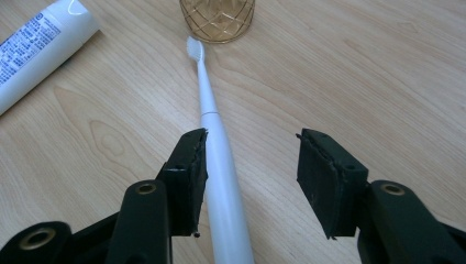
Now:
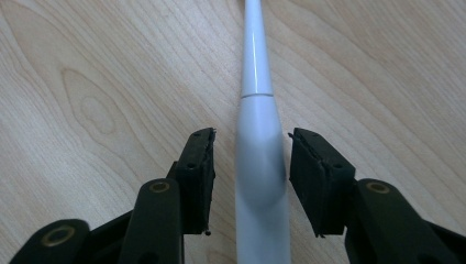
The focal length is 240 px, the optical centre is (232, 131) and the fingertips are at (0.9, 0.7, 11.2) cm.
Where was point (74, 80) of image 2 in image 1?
[97, 126]
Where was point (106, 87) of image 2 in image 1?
[118, 127]
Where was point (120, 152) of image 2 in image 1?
[127, 165]
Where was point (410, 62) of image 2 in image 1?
[298, 89]
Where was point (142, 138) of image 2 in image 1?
[141, 154]
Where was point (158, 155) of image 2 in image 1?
[152, 163]
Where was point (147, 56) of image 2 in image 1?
[143, 107]
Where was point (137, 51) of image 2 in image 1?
[137, 104]
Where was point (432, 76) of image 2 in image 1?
[312, 94]
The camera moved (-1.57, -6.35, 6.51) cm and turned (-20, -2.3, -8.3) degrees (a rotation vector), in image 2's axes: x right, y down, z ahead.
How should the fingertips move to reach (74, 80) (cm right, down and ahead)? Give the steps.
In image 1: (97, 126)
Lens distortion: small
With the camera's turn undone = (97, 126) rotated by (20, 2.3, 8.3) degrees = (107, 18)
Shift in y = 18 - 80 = -62 px
Pixels from centre = 18 - 131 = -113 px
Depth = (focal length * move down - pixels from centre * move ahead) / shift = (240 * (-6.35) - (-113) * 6.51) / (-62) = (-1524 - (-735.63)) / (-62) = -788.37 / (-62) = 12.7 cm
Right of the camera = (x - centre x) * depth / focal length = (74 - 232) * 12.7 / 240 = -8.4 cm
Down from the camera = (y - centre y) * depth / focal length = (80 - 131) * 12.7 / 240 = -2.7 cm
From the fingertips = (right, down, depth) - fingertips = (-8.4, -2.7, 12.7) - (0.9, 0.7, 11.2) = (-9.3, -3.4, 1.5) cm
Would the fingertips close on that exact spot? no
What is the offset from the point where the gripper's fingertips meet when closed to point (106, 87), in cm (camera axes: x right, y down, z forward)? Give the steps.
In image 1: (118, 127)
Lens distortion: small
With the camera's turn undone = (118, 127) rotated by (20, 2.3, 8.3) degrees = (129, 23)
Shift in y = 23 - 87 = -64 px
Pixels from centre = 23 - 131 = -108 px
Depth = (focal length * move down - pixels from centre * move ahead) / shift = (240 * (-6.35) - (-108) * 6.51) / (-64) = (-1524 - (-703.08)) / (-64) = -820.92 / (-64) = 12.8 cm
Right of the camera = (x - centre x) * depth / focal length = (106 - 232) * 12.8 / 240 = -6.7 cm
Down from the camera = (y - centre y) * depth / focal length = (87 - 131) * 12.8 / 240 = -2.3 cm
From the fingertips = (right, down, depth) - fingertips = (-6.7, -2.3, 12.8) - (0.9, 0.7, 11.2) = (-7.6, -3.0, 1.6) cm
Would the fingertips close on that exact spot? no
